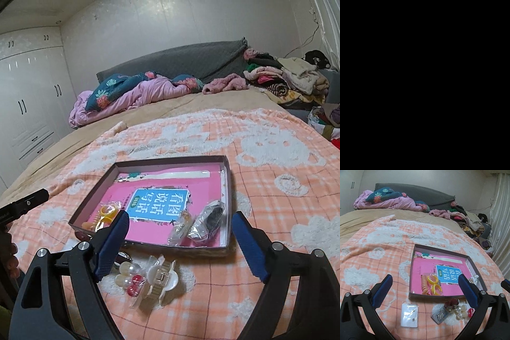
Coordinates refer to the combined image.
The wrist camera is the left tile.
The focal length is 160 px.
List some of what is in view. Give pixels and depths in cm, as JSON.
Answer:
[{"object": "grey headboard", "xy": [182, 60], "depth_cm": 168.7}]

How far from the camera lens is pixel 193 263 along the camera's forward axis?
8.17 inches

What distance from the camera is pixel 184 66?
1707 millimetres

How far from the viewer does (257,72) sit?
1193 mm

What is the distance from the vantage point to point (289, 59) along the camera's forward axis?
1.107m

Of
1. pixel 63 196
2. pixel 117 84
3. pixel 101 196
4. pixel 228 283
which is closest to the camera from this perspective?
pixel 228 283

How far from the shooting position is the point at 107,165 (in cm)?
52.1

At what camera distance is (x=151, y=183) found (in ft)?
1.245

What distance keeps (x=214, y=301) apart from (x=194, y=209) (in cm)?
17.0

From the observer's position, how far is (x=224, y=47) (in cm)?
148.6

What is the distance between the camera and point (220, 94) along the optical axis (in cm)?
117.2

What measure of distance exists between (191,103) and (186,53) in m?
1.160

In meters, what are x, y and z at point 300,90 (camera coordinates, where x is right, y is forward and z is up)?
(1.257, 1.034, 0.794)

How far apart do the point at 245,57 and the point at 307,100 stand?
906 millimetres

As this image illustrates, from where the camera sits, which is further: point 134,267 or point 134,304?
point 134,267

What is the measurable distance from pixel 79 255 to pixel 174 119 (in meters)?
0.771

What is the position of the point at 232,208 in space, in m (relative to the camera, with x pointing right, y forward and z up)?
(0.110, 0.261, -0.069)

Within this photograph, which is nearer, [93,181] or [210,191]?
[210,191]
